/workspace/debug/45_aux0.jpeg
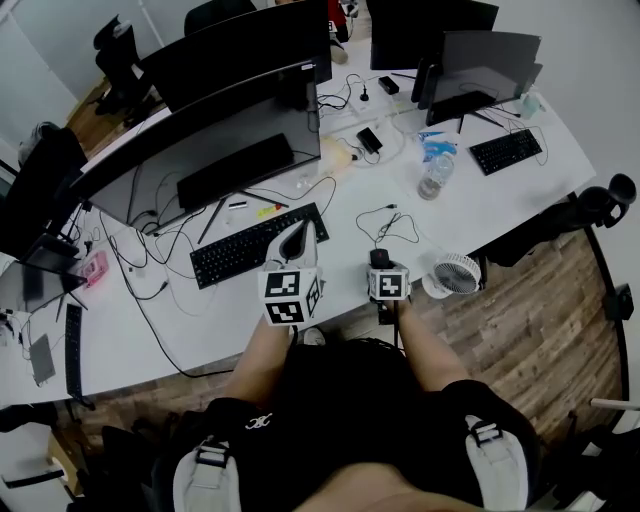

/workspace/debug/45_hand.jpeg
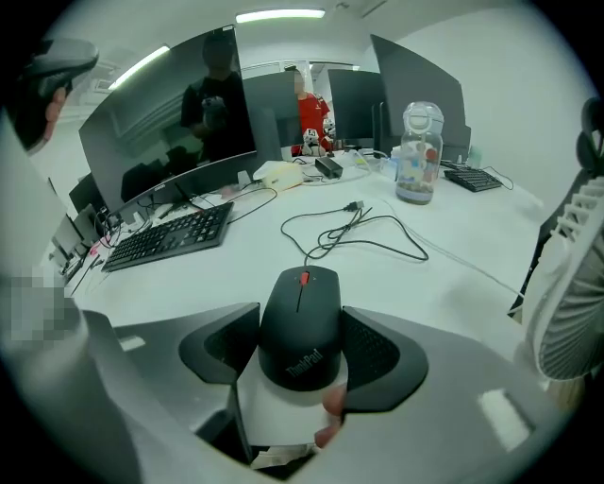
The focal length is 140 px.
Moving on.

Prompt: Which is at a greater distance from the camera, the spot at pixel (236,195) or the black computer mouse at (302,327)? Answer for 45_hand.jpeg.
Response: spot at pixel (236,195)

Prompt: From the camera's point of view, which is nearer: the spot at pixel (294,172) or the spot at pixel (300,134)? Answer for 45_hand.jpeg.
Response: spot at pixel (294,172)

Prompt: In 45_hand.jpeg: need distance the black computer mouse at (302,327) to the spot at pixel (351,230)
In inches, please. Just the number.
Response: 5.9

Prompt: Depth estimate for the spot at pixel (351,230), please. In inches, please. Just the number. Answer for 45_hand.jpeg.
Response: 7.7

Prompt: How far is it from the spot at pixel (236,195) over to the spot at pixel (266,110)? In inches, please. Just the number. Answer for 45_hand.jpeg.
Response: 11.7

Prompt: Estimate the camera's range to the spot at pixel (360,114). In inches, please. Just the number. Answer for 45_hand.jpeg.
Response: 21.1

